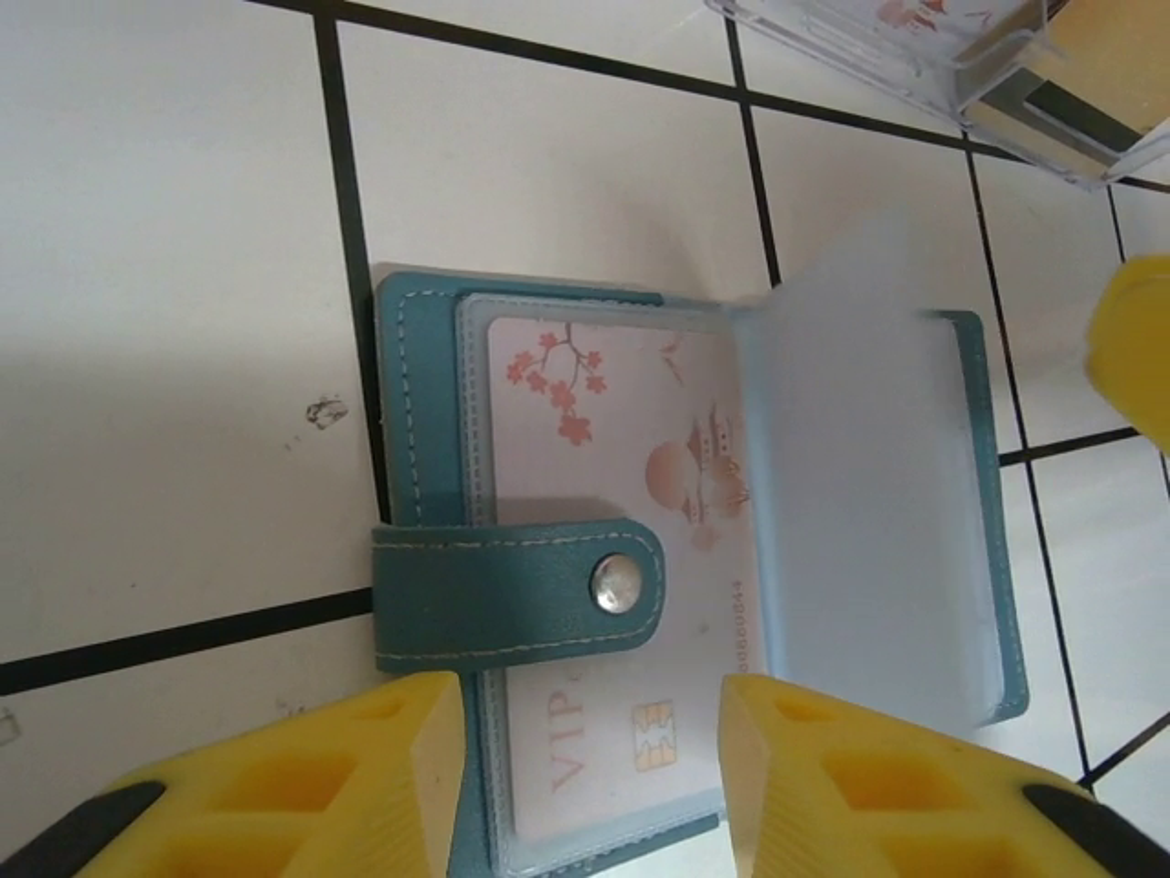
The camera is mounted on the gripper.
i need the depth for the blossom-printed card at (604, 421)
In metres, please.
Maybe 0.129 metres.
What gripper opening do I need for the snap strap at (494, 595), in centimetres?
Roughly 2.1 centimetres.
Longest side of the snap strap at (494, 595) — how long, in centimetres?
I make the snap strap at (494, 595) about 4.7 centimetres.
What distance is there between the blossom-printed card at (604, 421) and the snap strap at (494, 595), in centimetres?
They're about 3.7 centimetres apart.
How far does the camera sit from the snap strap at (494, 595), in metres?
I'd say 0.109 metres.
